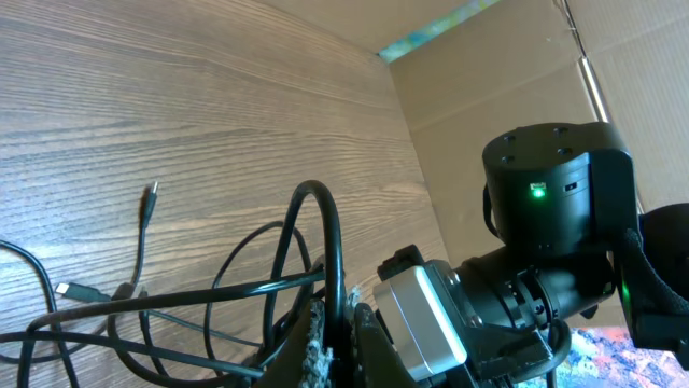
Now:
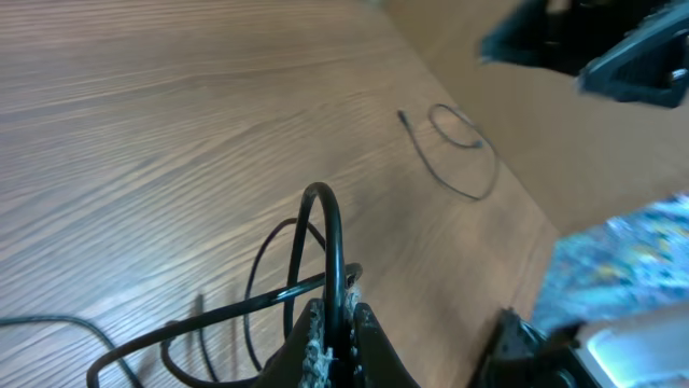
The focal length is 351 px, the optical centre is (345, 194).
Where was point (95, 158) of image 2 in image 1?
[73, 99]
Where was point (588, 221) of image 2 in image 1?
hidden
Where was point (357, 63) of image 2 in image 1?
[354, 108]
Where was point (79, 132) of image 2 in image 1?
[68, 66]
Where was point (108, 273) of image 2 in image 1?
[37, 221]
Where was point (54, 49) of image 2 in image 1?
out of view
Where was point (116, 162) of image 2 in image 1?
[94, 111]
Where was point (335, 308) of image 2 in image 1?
on the gripper
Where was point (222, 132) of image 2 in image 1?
[210, 122]
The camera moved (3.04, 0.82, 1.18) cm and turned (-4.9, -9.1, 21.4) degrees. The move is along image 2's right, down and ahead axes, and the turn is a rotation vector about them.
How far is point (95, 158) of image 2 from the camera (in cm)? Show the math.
In image 1: (73, 99)
Lens distortion: small
With the camera's turn undone = (73, 99) rotated by (4.9, 9.1, -21.4) degrees = (130, 166)
Shift in x = 130 - 95 = 35 px
Pixels from centre = 130 - 345 = -215 px
Depth = (focal length × move right - pixels from centre × move ahead) / shift = (351 × 3.04 - (-215) × 1.18) / 35 = (1067.04 - (-253.7)) / 35 = 1320.74 / 35 = 37.7 cm
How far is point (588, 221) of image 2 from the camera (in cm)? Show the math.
In image 1: hidden, so can't triangulate
Depth by eye ≈ 84.7 cm
